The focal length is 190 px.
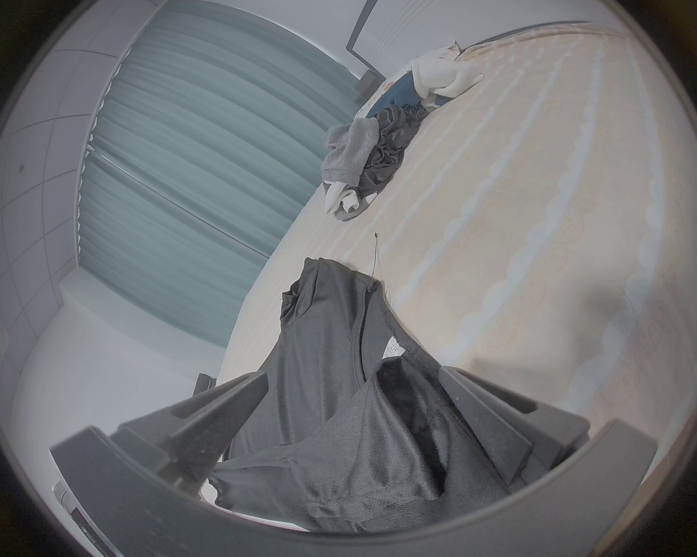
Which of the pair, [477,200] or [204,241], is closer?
[477,200]

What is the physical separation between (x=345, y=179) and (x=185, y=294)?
2.268 metres

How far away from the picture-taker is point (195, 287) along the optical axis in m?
1.667

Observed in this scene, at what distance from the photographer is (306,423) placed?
7.59 inches

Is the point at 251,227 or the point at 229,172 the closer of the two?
the point at 229,172

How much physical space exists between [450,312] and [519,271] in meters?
0.059

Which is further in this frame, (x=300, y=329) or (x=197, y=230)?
(x=197, y=230)

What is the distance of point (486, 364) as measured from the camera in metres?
0.095

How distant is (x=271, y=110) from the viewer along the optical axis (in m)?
1.065

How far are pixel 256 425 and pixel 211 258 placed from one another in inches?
69.52

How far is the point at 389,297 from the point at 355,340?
60mm

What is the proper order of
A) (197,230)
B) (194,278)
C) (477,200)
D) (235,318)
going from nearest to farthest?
(477,200), (197,230), (194,278), (235,318)

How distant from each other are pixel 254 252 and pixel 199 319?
120.1 centimetres

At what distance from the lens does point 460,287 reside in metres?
0.136

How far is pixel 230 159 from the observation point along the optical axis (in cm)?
116.9

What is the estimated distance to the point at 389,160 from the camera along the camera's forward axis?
0.334 m

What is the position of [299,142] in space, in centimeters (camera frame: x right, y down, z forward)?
(-38.2, -106.2, 125.3)

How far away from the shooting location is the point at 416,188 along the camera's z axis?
25.0 cm

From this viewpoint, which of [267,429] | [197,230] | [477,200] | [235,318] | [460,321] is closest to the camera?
[460,321]

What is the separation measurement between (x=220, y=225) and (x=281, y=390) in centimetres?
166.7

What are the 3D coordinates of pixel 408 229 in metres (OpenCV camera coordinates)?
(0.074, -0.060, 0.222)

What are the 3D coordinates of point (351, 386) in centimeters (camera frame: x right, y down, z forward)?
(0.3, 10.6, 17.1)

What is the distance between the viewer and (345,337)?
0.709 ft
